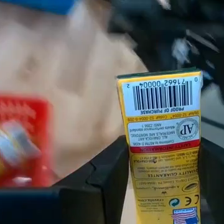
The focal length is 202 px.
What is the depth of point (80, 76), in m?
0.329
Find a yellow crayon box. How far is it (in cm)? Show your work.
Pixel: (161, 143)
Edges: (128, 146), (200, 146)
Span in pixels = 200 - 128 = 72 px
Physical span ≈ 3.3 cm
Depth = focal length * physical span / span in pixels = 202 * 3.3 / 72 = 9.3 cm
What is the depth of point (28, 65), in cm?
29.6
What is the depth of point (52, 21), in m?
0.367
